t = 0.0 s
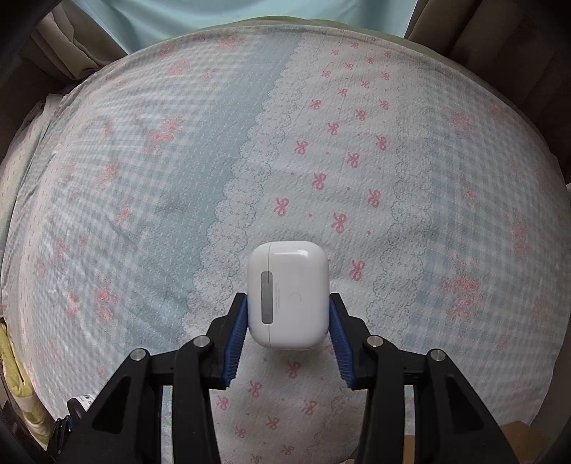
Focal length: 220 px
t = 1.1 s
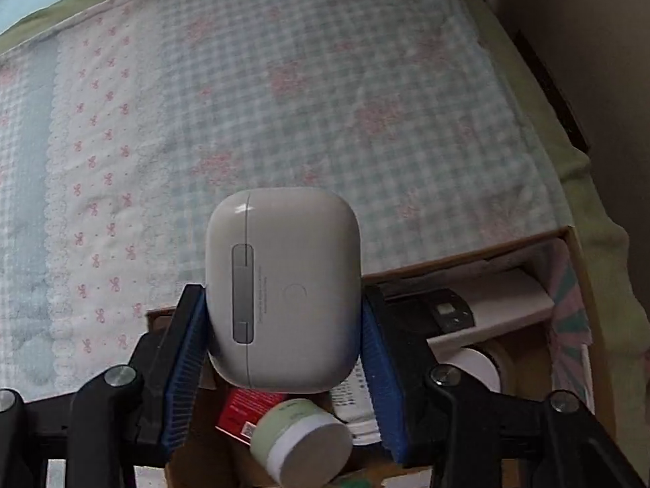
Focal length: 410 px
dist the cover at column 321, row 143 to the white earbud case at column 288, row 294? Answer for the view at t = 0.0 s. Approx. 14.7 cm.
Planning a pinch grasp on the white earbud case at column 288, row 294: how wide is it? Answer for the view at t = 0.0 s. Approx. 4.0 cm.
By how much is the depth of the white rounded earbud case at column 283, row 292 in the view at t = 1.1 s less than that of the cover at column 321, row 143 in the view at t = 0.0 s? 8.3 cm.
